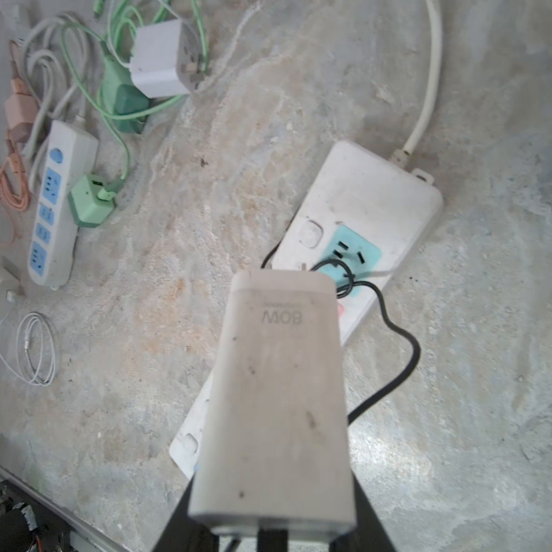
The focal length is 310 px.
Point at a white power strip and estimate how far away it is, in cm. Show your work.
Position in the image: (71, 152)
Edges: (41, 285), (76, 126)
Span in pixels = √((76 - 41)² + (285 - 126)²) = 163 px
Real span ≈ 19.2 cm
Depth = focal length · real span / span in pixels = 310 · 19.2 / 163 = 36.5 cm
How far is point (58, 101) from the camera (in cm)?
41.0
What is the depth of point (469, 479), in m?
0.211
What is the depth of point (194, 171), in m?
0.312
